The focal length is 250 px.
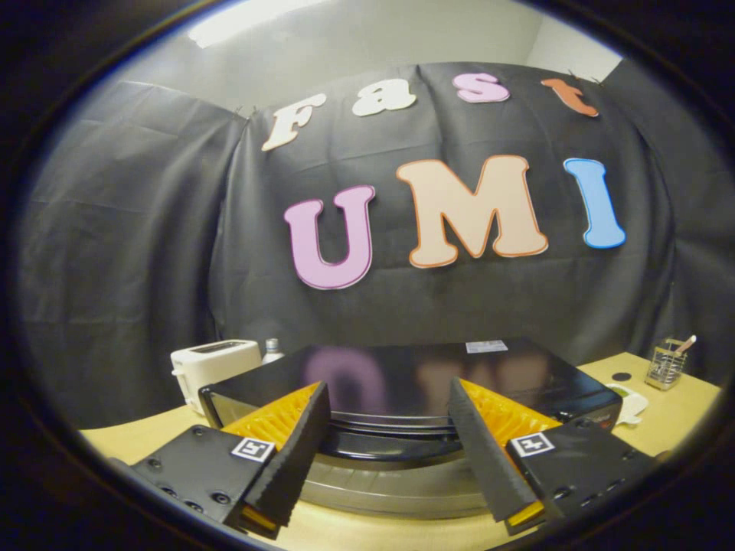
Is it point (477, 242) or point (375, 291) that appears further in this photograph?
point (375, 291)

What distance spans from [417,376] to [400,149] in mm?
671

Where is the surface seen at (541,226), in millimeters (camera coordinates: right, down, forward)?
(420, -145, 495)

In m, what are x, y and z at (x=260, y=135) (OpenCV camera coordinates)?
(-0.496, -0.718, 0.876)

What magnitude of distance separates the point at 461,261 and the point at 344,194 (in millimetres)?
386

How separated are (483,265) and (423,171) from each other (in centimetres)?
31.8

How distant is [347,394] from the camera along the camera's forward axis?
0.614 feet

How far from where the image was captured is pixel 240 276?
78.8 cm

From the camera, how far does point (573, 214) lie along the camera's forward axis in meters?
0.461

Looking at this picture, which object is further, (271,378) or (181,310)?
(181,310)

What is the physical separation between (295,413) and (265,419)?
0.017m

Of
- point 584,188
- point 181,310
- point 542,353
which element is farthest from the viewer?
point 181,310

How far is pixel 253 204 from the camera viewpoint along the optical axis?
2.702ft

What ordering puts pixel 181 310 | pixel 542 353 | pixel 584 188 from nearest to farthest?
pixel 542 353, pixel 584 188, pixel 181 310

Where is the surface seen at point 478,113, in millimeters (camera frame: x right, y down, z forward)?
(319, -579, 554)

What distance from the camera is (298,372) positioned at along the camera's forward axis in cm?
25.0

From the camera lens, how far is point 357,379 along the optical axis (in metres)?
0.220

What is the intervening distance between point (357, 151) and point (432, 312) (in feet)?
1.905

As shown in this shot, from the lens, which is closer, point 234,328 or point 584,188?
point 584,188

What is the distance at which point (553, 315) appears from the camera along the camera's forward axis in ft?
1.564

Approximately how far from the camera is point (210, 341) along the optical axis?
0.753m

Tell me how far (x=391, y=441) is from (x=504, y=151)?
739mm

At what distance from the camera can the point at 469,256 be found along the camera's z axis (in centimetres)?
55.5
